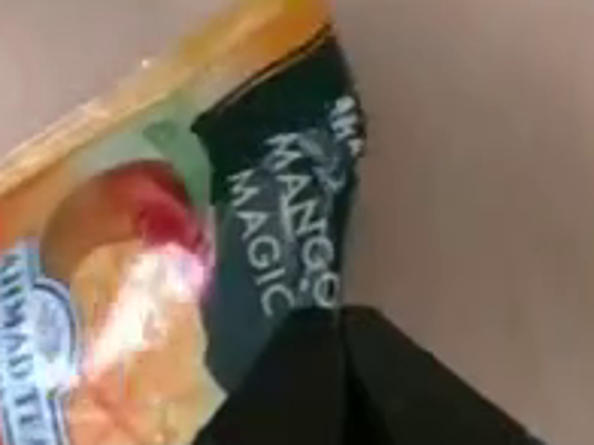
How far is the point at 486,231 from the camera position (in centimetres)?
13.0

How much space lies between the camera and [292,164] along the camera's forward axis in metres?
0.123

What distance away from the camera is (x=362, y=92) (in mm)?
133

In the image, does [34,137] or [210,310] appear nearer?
[210,310]

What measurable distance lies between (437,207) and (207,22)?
41 mm

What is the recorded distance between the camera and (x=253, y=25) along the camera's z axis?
0.427 ft

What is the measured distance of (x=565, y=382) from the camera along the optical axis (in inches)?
5.07

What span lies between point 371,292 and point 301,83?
3.0cm

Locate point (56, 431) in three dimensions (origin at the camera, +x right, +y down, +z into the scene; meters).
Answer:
(-0.032, 0.028, 0.129)

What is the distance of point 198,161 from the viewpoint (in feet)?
0.416

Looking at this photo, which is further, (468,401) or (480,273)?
(480,273)

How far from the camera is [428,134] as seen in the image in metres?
0.131

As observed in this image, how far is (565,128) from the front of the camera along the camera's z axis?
0.126m

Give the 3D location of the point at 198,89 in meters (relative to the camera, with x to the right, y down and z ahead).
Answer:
(-0.013, -0.018, 0.131)

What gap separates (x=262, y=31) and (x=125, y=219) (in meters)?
0.030

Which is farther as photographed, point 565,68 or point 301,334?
point 565,68

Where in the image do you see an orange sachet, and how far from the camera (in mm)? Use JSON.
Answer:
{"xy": [134, 292], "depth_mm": 127}
